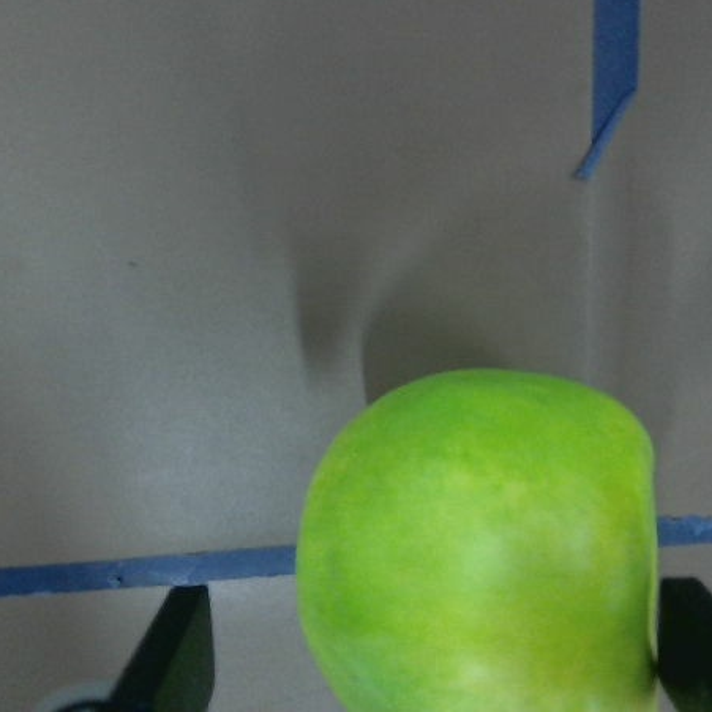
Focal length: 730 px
Operator: Give me the range from the camera to the apple. Report lengths in cm.
Robot: 12.9
Operator: Give the horizontal offset in the image from the fingertips to the apple. Report lengths in cm. Use signs: + is right.
Robot: 0.6
Operator: As viewed from the wrist camera, by how much is the apple above or below the gripper's line? Report lengths in cm. Positive means down.
Robot: -2.2
